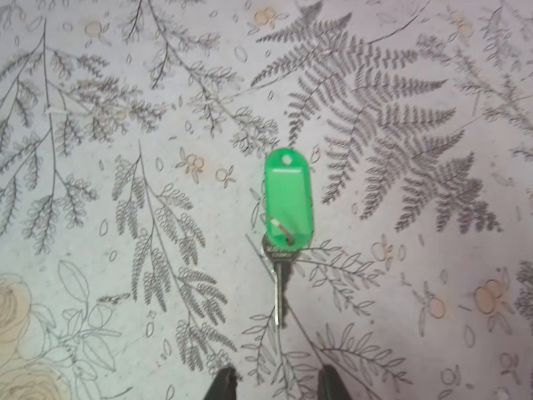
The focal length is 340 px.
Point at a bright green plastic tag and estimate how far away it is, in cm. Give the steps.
Pixel: (287, 167)
Endpoints: (287, 148), (289, 250)
Span in pixels = √((289 - 287)² + (250 - 148)²) = 102 px
True span ≈ 4.7 cm
Distance = focal length × true span / span in pixels = 340 × 4.7 / 102 = 15.7 cm
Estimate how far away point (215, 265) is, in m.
0.154
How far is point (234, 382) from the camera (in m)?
0.091
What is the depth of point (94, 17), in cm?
19.0
